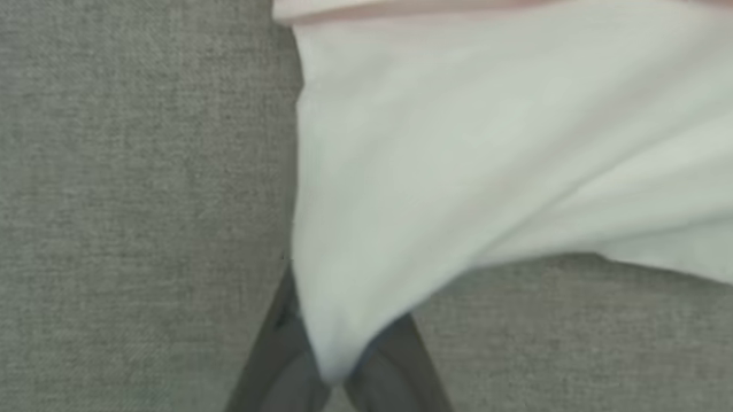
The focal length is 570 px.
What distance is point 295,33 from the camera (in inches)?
5.01

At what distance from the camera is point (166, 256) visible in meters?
0.122

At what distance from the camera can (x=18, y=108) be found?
120 mm

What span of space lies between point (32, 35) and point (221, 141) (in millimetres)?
50

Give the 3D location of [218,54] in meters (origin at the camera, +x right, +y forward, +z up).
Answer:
(-0.034, 0.126, 0.035)

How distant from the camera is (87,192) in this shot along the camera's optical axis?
0.120 metres

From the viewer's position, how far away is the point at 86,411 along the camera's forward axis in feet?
0.388

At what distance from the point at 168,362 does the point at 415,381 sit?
7.0 cm

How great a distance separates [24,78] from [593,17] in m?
0.130

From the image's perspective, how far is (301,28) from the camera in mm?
128

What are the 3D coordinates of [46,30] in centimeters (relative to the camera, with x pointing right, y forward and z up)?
(-7.3, 12.2, 4.0)

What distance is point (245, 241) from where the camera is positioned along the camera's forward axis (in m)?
0.124

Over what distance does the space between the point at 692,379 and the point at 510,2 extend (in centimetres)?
9.8

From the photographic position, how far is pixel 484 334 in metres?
0.130

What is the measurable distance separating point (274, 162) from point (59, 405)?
7.3 cm

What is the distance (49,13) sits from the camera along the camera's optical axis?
0.122m

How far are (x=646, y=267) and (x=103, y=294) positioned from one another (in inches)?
4.88

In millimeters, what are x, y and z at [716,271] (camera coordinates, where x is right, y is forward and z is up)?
(80, 134, -15)
